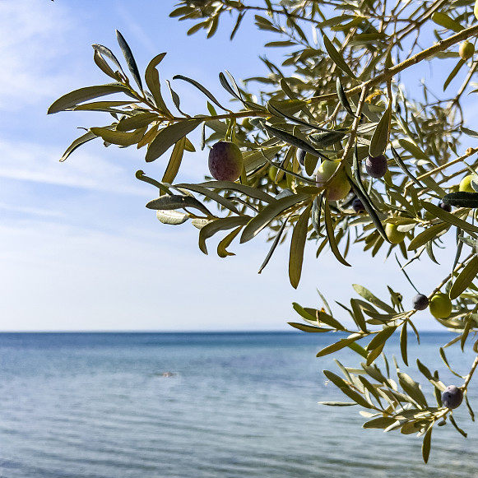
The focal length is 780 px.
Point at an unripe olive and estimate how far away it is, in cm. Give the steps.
Location: (225, 161)
Endpoints: (220, 141), (230, 181)
Span in the image = sqrt((230 - 220)^2 + (181 - 141)^2) = 41 px
Real span: about 2.2 cm
Depth = focal length * real span / span in the image = 780 * 2.2 / 41 = 41.9 cm
